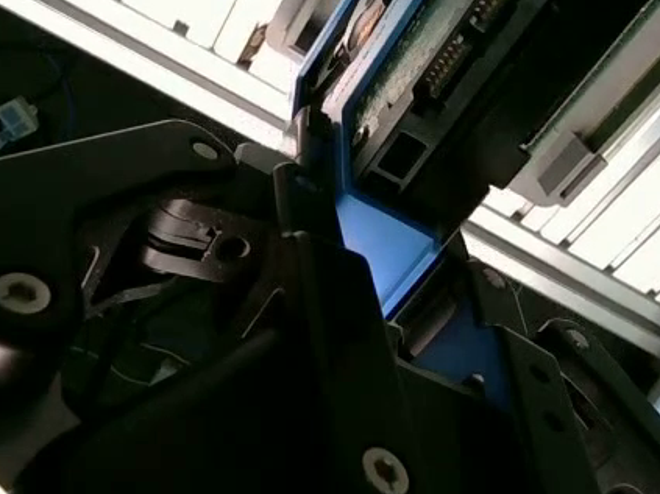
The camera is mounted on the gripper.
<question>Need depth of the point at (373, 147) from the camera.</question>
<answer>0.135 meters.</answer>
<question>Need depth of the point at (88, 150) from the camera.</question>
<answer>0.094 meters.</answer>
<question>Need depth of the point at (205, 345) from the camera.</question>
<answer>1.538 meters.</answer>
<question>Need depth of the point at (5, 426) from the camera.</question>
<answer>0.065 meters.</answer>
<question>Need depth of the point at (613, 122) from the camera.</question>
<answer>0.345 meters.</answer>
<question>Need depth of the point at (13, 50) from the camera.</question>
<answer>1.164 meters.</answer>
